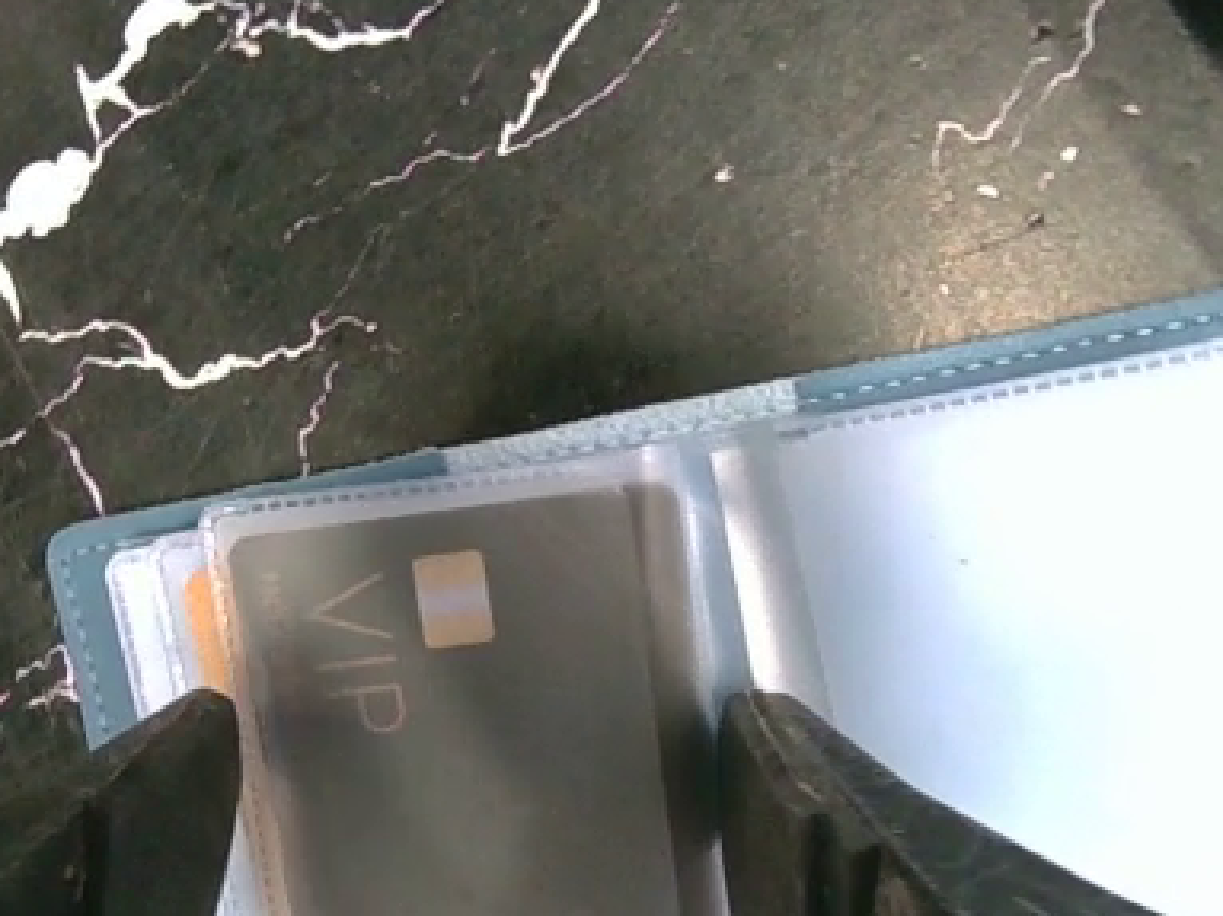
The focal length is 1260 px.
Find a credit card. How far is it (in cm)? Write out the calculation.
Location: (461, 700)
Endpoints: (280, 873), (667, 827)
Apparent size = √((667 - 280)² + (873 - 827)²) = 390 px
Actual size ≈ 4.7 cm
Depth = focal length · actual size / apparent size = 1260 · 4.7 / 390 = 15.2 cm
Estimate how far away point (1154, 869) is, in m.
0.14
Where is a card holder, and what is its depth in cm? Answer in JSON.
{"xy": [1071, 566], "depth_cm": 14.3}
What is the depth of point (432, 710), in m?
0.14
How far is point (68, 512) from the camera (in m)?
0.17
